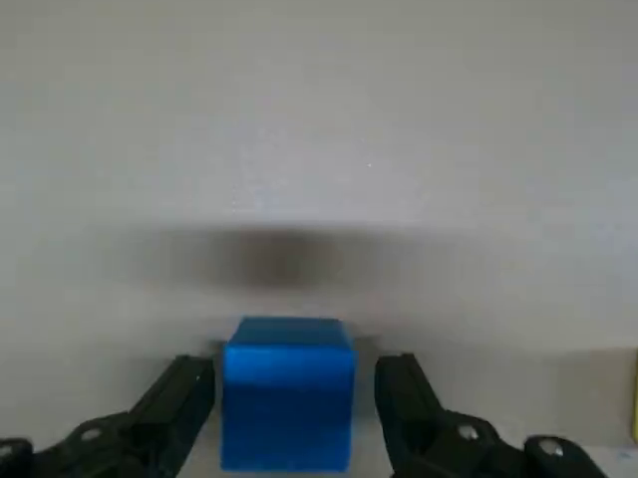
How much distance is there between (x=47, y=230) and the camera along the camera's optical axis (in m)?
0.180

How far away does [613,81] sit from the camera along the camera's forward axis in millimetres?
195

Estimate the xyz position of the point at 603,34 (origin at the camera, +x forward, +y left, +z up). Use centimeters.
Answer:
(19.4, -14.2, 10.6)

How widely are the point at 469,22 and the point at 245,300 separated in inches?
6.90

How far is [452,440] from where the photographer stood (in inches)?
3.56

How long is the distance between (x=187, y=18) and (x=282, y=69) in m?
0.050

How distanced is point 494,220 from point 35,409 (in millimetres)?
242

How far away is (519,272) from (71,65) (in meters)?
0.239

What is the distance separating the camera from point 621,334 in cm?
20.2

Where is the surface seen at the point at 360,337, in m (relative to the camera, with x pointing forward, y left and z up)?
(0.192, -0.019, -0.047)

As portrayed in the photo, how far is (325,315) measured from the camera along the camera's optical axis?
0.190 metres

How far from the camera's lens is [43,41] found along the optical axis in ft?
0.576

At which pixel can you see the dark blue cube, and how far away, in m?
(287, 391), 0.140 m

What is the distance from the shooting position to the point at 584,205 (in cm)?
19.7

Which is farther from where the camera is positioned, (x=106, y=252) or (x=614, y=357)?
(x=614, y=357)

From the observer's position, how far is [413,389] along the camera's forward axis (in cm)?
11.5
